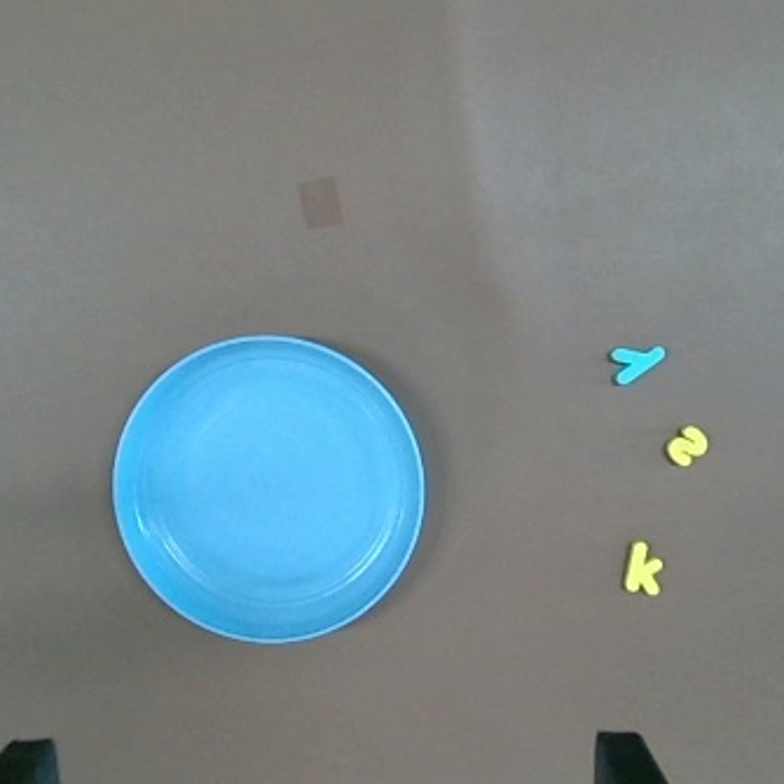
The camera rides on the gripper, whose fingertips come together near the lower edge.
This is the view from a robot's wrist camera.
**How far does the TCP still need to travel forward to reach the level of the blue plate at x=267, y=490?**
429mm ahead.

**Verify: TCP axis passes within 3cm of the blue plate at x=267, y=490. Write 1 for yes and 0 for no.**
0

